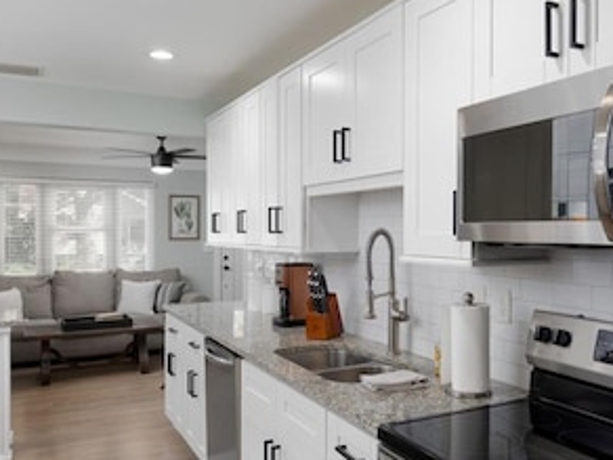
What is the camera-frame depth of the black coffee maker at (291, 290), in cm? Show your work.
Edge pixels: (293, 261), (293, 326)
True span across the view ≈ 36.9 cm
Apparent span = 326 - 261 = 65 px
Focal length ≈ 630 px
Depth = focal length * true span / apparent span = 630 * 36.9 / 65 = 357.6 cm
